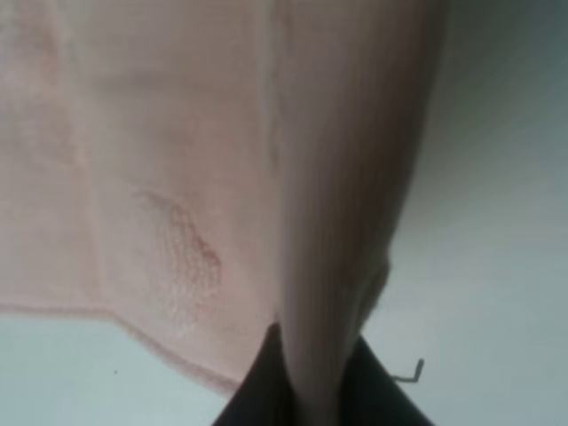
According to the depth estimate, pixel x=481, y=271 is 13.8cm from the camera.
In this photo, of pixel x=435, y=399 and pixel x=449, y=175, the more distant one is pixel x=435, y=399.
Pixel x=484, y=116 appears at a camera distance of 12.4cm.
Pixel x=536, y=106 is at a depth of 12.2cm.
